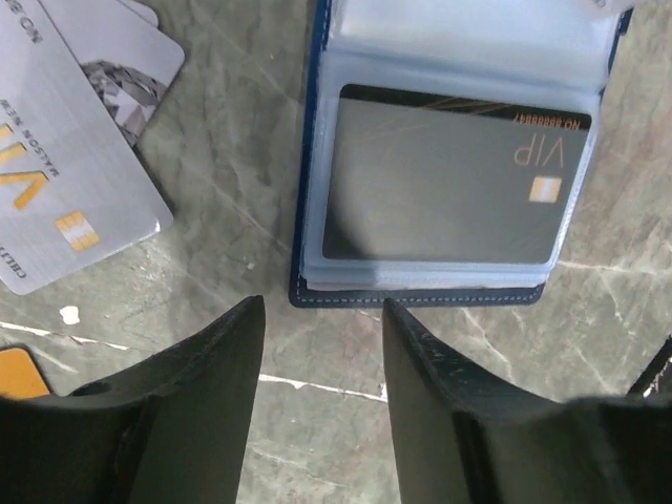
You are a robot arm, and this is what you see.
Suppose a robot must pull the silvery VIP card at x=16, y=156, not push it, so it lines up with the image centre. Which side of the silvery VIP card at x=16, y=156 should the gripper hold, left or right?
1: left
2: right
2: right
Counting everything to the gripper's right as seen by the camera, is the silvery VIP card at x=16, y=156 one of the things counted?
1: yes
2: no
2: no
